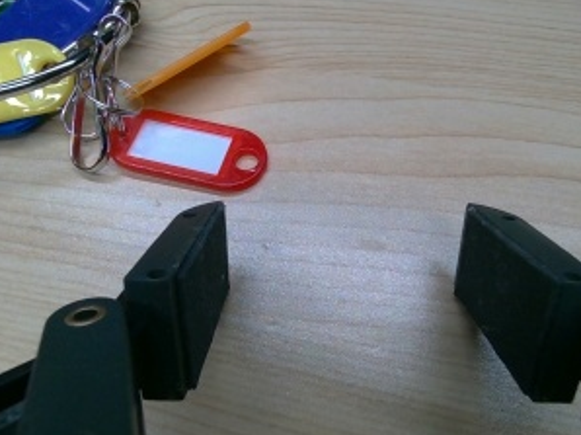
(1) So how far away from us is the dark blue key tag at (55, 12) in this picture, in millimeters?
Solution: 133 mm
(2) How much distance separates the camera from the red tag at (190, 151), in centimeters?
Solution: 12.6 cm
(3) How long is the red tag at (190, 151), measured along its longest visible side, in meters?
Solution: 0.047 m
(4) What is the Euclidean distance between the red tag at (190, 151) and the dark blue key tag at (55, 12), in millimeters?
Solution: 64 mm
